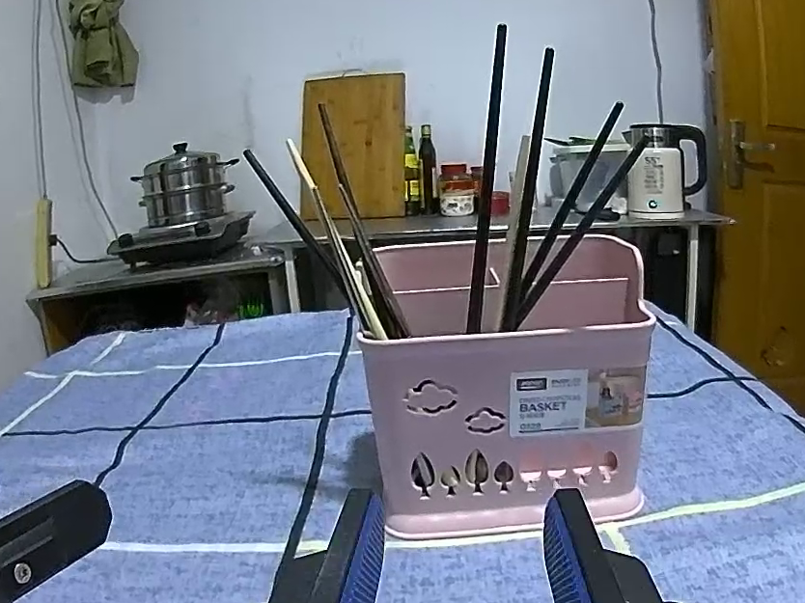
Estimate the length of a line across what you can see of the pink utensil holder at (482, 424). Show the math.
Physical size ~ 13.6 cm
Edges: (369, 395), (645, 372)
Size in the image = sqrt((645 - 369)**2 + (395 - 372)**2) = 277 px
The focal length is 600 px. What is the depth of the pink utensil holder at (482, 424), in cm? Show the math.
Depth = focal length * physical size / size in the image = 600 * 13.6 / 277 = 29.5 cm
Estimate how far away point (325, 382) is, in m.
0.509
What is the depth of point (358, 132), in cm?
162.7
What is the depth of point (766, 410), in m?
0.391
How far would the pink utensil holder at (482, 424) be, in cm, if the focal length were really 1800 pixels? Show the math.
Depth = focal length * physical size / size in the image = 1800 * 13.6 / 277 = 88.4 cm
